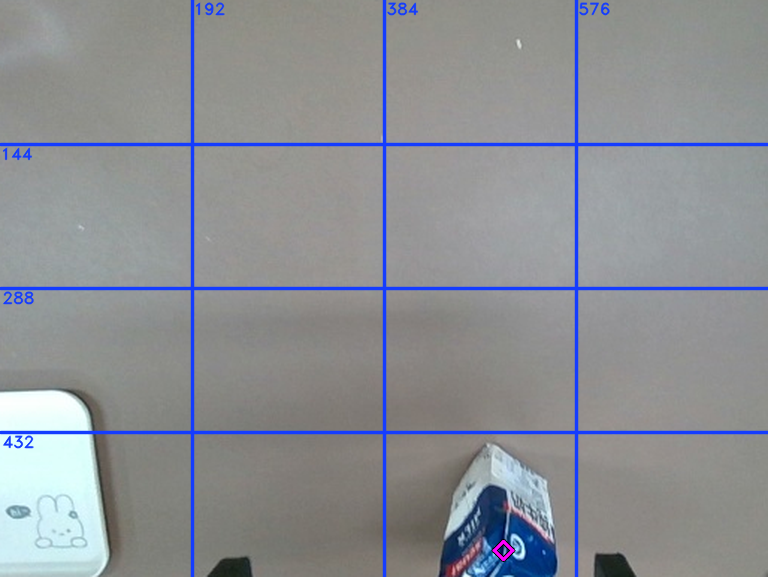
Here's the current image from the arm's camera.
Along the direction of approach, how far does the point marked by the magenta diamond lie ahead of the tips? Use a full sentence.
Along the tool axis, the point marked by the magenta diamond sits beyond the tool tip by 0.244 meters.
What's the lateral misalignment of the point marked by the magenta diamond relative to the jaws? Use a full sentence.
I need to move sideways to line up with the point marked by the magenta diamond, and the move is 0.042 meters to the right.
